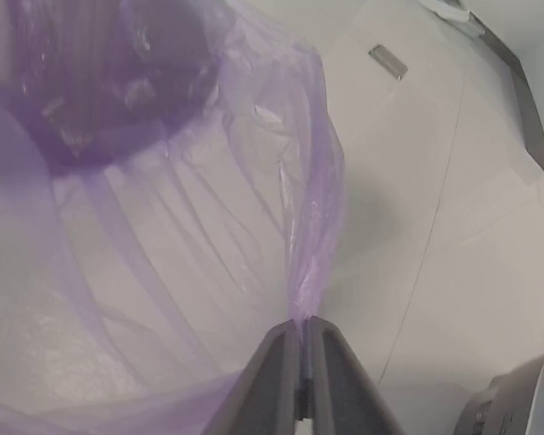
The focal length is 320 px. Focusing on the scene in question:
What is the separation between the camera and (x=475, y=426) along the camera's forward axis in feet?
1.003

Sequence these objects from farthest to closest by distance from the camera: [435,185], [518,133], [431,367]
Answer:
1. [518,133]
2. [435,185]
3. [431,367]

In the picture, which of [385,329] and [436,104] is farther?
[436,104]

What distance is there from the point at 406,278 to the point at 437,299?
71 millimetres

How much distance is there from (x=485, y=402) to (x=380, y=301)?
0.195 metres

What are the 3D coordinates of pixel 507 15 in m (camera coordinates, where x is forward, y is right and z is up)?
(1.402, 1.430, 1.175)

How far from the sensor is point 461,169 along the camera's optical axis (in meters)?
0.707

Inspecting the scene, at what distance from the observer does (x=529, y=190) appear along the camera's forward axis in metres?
0.829

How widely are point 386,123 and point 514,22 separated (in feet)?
5.602

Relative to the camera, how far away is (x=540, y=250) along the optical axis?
0.700 meters

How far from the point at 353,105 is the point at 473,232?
0.378 metres

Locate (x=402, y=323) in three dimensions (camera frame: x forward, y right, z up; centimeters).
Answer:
(45.1, 18.8, -16.1)

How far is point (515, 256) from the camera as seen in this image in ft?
2.100

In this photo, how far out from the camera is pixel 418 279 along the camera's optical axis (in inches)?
19.60

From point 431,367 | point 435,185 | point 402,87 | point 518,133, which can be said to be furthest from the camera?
point 518,133

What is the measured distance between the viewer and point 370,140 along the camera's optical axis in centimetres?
61.3

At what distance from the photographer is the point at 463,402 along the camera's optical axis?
1.392 feet

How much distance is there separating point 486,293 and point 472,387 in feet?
0.625

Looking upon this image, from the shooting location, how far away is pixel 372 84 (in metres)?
0.722

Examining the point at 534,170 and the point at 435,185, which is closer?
the point at 435,185

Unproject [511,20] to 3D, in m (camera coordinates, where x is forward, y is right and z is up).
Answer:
(1.402, 1.462, 1.149)

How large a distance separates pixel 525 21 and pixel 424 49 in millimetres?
1150

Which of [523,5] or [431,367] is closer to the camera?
[431,367]
